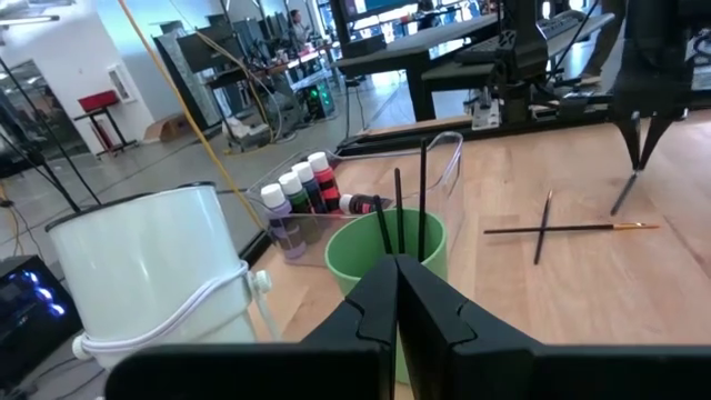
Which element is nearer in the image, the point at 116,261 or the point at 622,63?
the point at 116,261

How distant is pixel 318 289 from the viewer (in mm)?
420

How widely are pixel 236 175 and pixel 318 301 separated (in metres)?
3.514

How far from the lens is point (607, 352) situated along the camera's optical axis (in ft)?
0.115

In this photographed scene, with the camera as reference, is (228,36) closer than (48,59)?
Yes

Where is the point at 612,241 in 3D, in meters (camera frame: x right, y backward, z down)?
(0.260, -0.364, 0.039)

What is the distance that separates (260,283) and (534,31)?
0.605 m

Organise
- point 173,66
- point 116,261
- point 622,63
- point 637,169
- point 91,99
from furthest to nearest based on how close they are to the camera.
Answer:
point 91,99 → point 173,66 → point 637,169 → point 622,63 → point 116,261

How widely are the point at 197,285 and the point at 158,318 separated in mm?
28

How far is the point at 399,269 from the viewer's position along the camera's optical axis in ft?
0.309

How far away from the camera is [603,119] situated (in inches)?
24.27

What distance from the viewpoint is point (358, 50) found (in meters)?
1.287

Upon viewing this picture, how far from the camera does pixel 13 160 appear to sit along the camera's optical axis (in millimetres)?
2083

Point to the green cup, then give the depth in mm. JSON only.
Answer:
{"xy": [356, 247], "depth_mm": 285}

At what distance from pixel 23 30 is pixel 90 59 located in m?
0.801

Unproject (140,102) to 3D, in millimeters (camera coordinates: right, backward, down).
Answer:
(-3354, -5488, -1552)

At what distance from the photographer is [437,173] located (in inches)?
23.74

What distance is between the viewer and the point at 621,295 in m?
0.305
